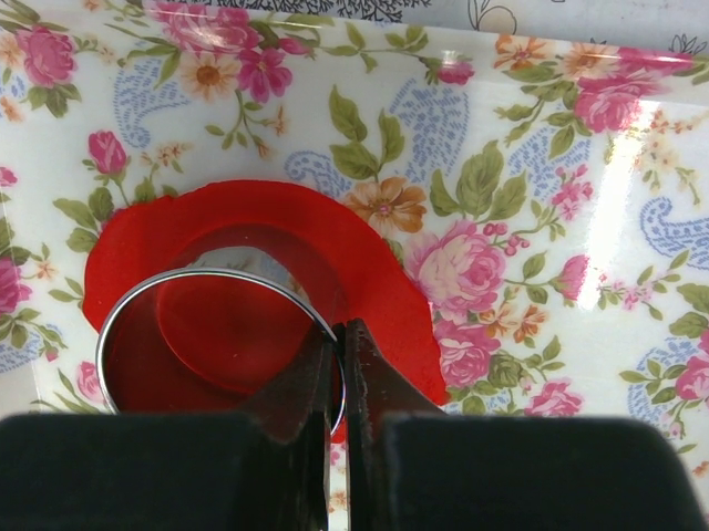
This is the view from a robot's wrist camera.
Query: please estimate depth for the spot at (600,283)
Use cm.
Result: 15.4
Query: Give an estimate of the distance between the spot at (267,263) and the spot at (376,136). Use cm.
Result: 4.9
Query: How far does the camera sit from the spot at (267,263), in cm?
Result: 13.7
